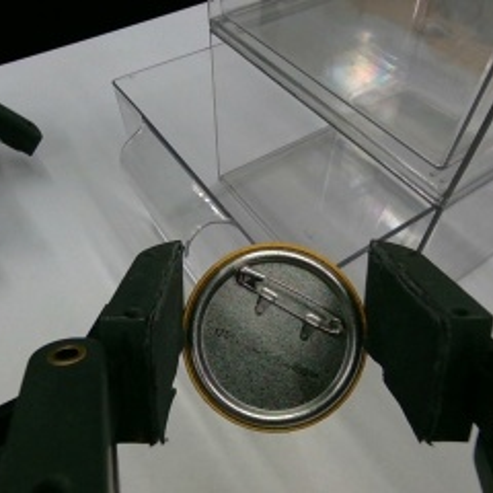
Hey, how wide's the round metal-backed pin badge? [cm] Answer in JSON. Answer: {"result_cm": 4}
